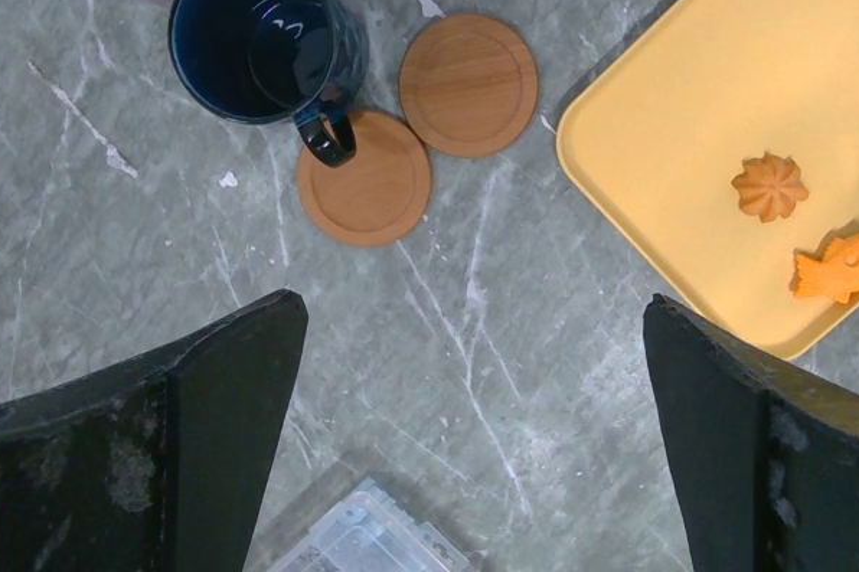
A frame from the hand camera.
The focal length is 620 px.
Taking depth into account, the dark-blue mug at (x=264, y=38) and the fish at (x=843, y=267) are 39.6 centimeters apart.
The width of the flower is 4.0 centimeters.
From the look of it, the fish is 38.9 centimeters from the camera.
